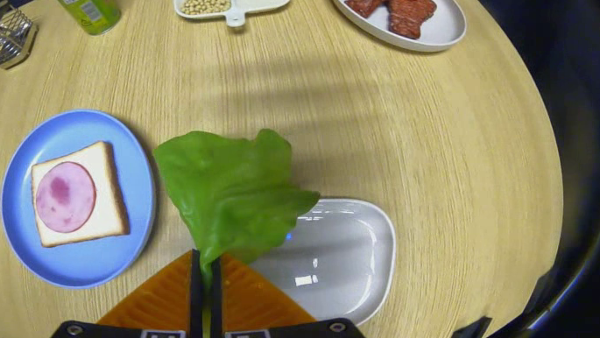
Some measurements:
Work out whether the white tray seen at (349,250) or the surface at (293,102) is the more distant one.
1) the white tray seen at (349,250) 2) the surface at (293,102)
2
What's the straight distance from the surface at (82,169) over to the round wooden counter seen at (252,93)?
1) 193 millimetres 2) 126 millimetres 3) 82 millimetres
1
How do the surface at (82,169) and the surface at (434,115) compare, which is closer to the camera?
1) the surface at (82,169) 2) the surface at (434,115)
1
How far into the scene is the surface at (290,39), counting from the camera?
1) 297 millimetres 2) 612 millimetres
1
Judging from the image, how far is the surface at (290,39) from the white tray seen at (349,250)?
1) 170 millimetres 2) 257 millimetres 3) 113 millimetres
2
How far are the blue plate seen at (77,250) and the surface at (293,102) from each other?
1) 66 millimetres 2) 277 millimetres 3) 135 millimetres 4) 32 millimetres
2
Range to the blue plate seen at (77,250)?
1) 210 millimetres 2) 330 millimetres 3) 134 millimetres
1
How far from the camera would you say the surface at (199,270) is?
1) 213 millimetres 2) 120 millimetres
2
